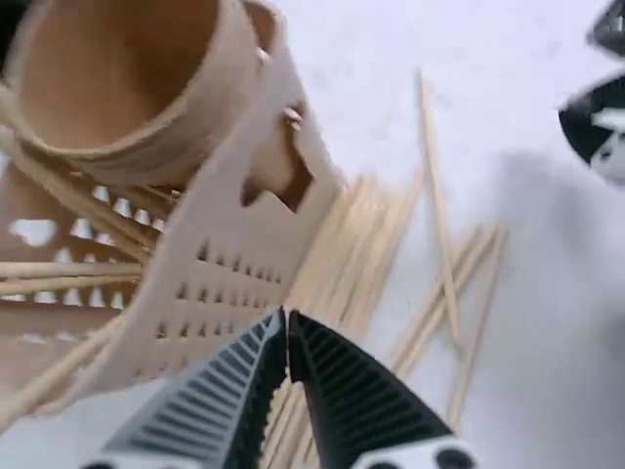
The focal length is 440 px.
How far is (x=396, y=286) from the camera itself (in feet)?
0.875

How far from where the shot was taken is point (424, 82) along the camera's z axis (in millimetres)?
288

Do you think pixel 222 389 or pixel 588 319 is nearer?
pixel 222 389

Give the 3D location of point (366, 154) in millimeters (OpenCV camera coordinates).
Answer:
(41, -48, 286)

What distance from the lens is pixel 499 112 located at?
27.3cm

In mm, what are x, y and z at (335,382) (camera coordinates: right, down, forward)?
(8, 35, 103)

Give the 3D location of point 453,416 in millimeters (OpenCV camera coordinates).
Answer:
(83, 104, 246)

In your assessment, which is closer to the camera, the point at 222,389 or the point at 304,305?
the point at 222,389

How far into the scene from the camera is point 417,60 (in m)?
0.292

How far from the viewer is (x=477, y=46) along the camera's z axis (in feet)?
0.936

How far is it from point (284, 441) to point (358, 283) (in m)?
0.101

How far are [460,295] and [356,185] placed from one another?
9.1 centimetres

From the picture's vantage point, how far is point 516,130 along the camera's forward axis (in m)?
0.268

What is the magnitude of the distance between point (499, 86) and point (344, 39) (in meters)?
0.107

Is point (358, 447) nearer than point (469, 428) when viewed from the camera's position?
Yes

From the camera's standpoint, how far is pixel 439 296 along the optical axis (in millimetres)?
260

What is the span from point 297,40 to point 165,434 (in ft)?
0.942

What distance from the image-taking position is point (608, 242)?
9.69 inches

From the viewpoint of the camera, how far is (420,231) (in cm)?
27.0

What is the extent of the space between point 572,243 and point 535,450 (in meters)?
0.114

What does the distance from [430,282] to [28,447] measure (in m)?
0.291
